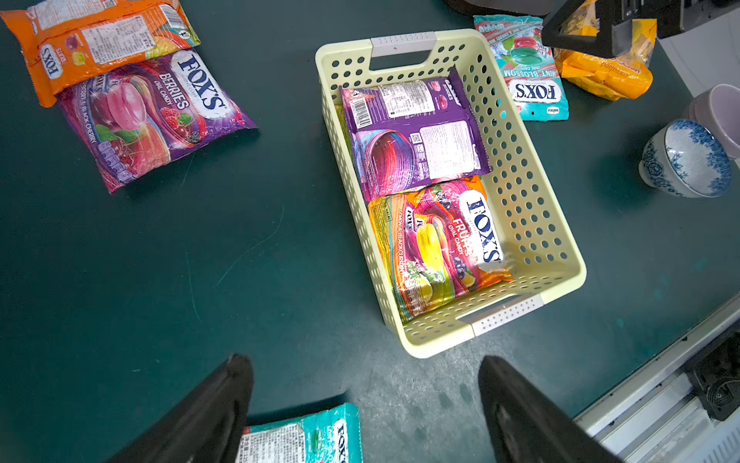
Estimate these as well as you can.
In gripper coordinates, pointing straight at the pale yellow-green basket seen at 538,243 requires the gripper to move down.
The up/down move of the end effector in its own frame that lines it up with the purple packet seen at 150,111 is 0.064 metres up.
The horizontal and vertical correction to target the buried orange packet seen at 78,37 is 0.302 metres to the left and 0.129 metres up.
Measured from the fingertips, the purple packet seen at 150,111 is 0.324 metres away.
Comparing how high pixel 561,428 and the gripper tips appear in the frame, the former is lower.
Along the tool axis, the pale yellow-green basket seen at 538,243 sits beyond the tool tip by 0.196 metres.
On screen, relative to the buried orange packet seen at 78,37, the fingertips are lower.
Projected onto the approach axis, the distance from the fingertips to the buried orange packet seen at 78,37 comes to 0.263 metres.
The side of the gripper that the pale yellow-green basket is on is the right.
